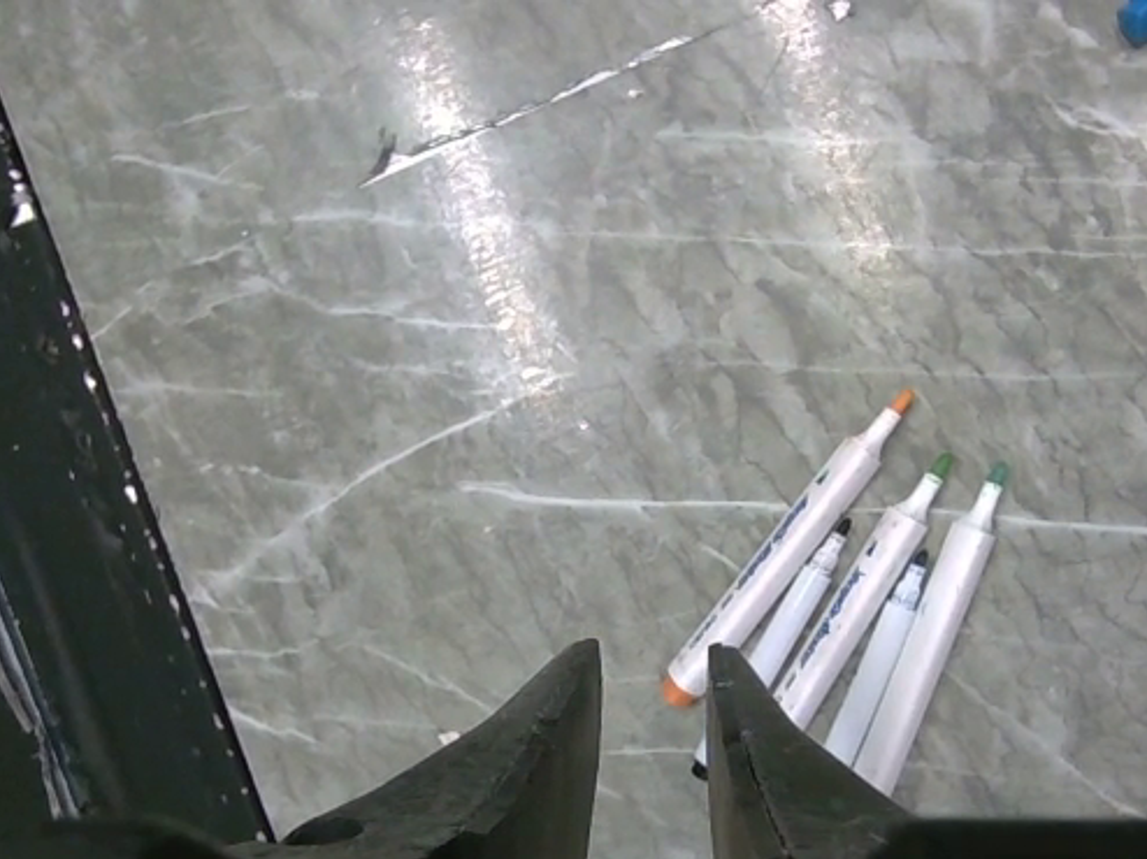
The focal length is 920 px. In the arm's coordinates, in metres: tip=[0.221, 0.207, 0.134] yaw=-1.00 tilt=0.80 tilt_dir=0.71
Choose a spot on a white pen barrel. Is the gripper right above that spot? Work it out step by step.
White pen barrel: at (967, 551)
Going straight down, the gripper lands at: (726, 582)
Offset right in the picture ≈ 0.067 m
Offset up in the picture ≈ 0.010 m
Picture right, in the arm's axes = (cos(yaw), sin(yaw)) = (cos(-1.00), sin(-1.00)) = (0.540, -0.841)
Picture up, in the arm's axes = (-sin(yaw), cos(yaw)) = (0.841, 0.540)
Move = offset right × picture right + offset up × picture up = 0.067 × (0.540, -0.841) + 0.010 × (0.841, 0.540) = (0.045, -0.051) m
Goal = tip + move = (0.221, 0.207) + (0.045, -0.051) = (0.266, 0.156) m
Length of the move = √(0.045² + (-0.051)²) = 0.068 m
Lined up (within 0.02 m)? 0.068 ≥ 0.02, so no
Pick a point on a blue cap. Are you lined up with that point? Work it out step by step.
Blue cap: at (1141, 33)
Going straight down, the gripper lands at: (726, 582)
Offset right in the picture ≈ 0.108 m
Offset up in the picture ≈ 0.147 m
Picture right, in the arm's axes = (cos(yaw), sin(yaw)) = (cos(-1.00), sin(-1.00)) = (0.540, -0.841)
Picture up, in the arm's axes = (-sin(yaw), cos(yaw)) = (0.841, 0.540)
Move = offset right × picture right + offset up × picture up = 0.108 × (0.540, -0.841) + 0.147 × (0.841, 0.540) = (0.182, -0.011) m
Goal = tip + move = (0.221, 0.207) + (0.182, -0.011) = (0.403, 0.196) m
Length of the move = √(0.182² + (-0.011)²) = 0.182 m
Lined up (within 0.02 m)? 0.182 ≥ 0.02, so no
